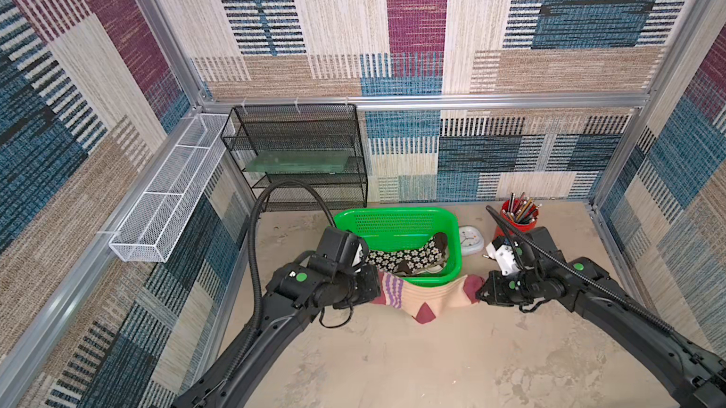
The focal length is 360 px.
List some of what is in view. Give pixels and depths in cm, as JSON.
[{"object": "black wire mesh shelf", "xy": [296, 154], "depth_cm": 108.5}, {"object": "green glass plate", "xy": [331, 161], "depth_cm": 108.6}]
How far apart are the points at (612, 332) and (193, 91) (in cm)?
106.6
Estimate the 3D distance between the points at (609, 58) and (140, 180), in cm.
111.6
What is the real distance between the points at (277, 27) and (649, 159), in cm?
101.9
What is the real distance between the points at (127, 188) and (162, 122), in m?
0.200
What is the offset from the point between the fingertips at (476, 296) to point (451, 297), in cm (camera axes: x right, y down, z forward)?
-5.3, 0.6, 1.7
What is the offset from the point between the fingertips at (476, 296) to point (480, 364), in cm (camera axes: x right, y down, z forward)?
2.4, 17.9, 7.8
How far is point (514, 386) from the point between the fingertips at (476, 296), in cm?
24.9
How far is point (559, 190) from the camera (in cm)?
124.0
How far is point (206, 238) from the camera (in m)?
0.987
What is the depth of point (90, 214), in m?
0.634
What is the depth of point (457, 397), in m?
0.846
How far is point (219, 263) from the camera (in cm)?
104.8
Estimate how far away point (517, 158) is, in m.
1.138
